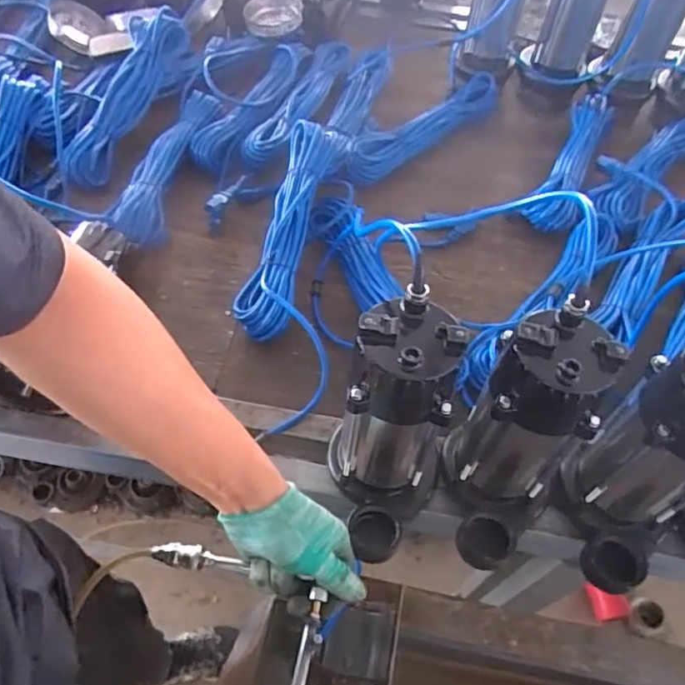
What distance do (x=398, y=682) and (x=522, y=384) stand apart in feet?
1.499

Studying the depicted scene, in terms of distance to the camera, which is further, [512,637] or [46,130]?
[46,130]

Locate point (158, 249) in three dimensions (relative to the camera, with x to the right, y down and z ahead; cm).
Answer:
(-26.2, -12.7, 81.1)

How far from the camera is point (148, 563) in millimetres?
1296

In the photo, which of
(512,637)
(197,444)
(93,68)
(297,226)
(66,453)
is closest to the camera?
(197,444)

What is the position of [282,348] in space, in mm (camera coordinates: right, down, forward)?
(-77, 12, 725)

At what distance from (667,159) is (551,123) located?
20.9 centimetres

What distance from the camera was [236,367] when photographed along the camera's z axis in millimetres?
730

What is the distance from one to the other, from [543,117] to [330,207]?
0.504 meters

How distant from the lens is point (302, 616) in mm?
456

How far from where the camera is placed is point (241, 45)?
3.354 feet

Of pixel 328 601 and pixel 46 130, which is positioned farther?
pixel 46 130

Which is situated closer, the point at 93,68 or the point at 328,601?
the point at 328,601

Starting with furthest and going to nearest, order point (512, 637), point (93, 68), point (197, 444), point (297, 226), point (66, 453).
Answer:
point (93, 68) > point (297, 226) > point (66, 453) > point (512, 637) > point (197, 444)

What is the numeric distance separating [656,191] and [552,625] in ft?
2.121

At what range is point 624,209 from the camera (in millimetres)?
875

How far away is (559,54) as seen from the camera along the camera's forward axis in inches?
41.42

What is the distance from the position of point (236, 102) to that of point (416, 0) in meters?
0.535

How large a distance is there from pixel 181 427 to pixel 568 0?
0.940m

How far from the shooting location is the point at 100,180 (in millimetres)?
860

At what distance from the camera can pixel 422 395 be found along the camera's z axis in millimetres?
454

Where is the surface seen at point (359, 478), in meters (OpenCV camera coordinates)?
(0.018, 0.147, 0.583)

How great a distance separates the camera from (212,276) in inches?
30.55
